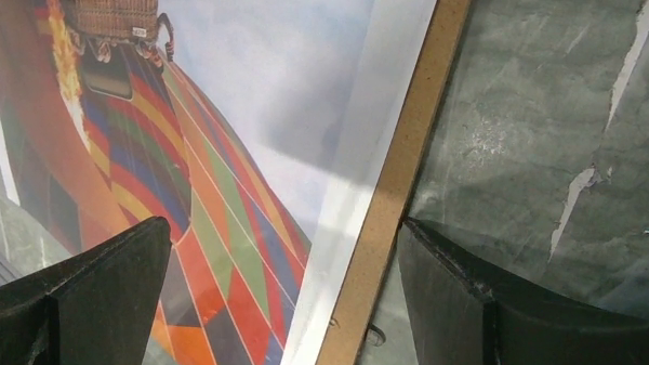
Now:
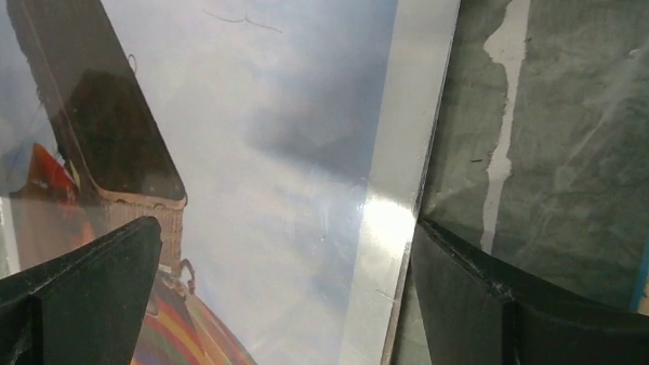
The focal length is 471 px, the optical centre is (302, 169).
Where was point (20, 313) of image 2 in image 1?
on the gripper
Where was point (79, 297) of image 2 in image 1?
on the gripper
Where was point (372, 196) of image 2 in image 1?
moved
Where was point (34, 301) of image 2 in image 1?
on the gripper
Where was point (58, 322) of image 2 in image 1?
on the gripper
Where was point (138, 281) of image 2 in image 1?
on the gripper
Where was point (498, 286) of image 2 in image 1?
on the gripper
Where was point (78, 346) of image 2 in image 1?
on the gripper
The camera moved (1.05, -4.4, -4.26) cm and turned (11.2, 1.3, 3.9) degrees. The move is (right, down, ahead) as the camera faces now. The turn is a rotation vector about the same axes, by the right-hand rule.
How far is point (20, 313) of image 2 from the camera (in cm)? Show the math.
In image 1: it moves with the camera, so can't triangulate
Depth by eye ≈ 7.7 cm
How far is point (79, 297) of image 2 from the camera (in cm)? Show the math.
In image 1: it moves with the camera, so can't triangulate
Depth by eye ≈ 9.6 cm
